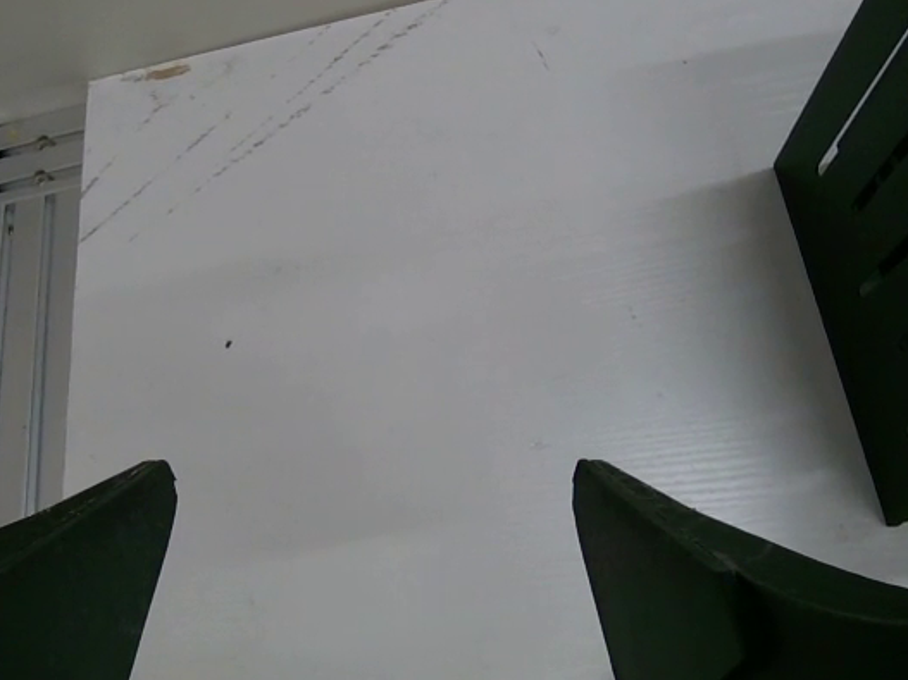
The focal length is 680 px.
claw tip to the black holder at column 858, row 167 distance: 0.26 m
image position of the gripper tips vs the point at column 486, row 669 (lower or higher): higher
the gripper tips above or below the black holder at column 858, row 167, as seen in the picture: below
